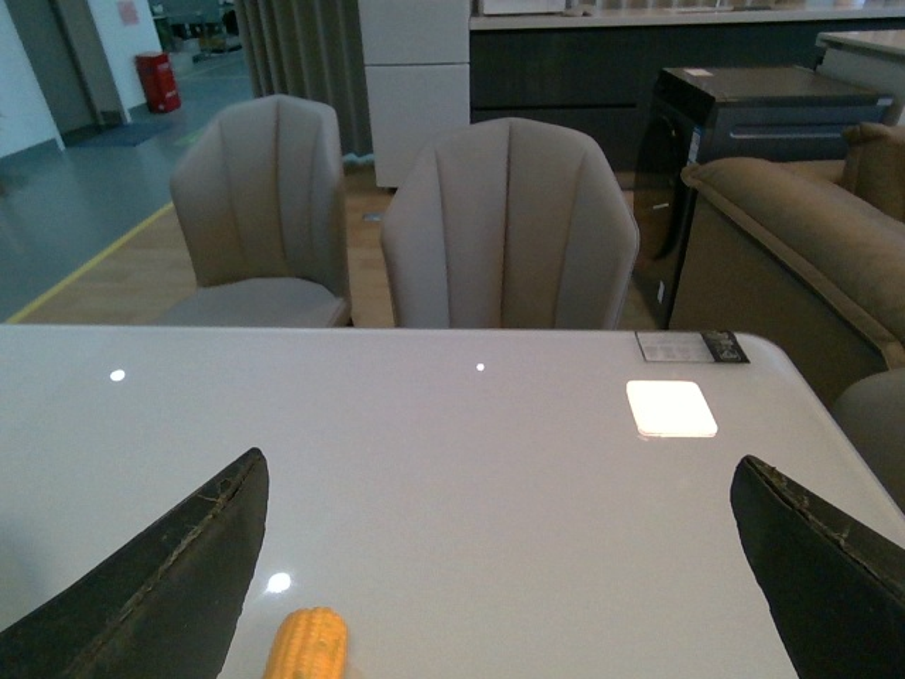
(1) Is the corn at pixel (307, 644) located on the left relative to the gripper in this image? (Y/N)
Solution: Y
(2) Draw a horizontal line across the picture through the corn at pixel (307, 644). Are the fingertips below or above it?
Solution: above
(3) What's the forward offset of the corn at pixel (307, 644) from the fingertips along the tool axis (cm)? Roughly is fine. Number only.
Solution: 15
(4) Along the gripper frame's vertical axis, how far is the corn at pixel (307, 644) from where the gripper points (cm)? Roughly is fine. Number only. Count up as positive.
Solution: -29
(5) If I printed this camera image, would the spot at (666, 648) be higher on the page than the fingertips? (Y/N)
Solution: N
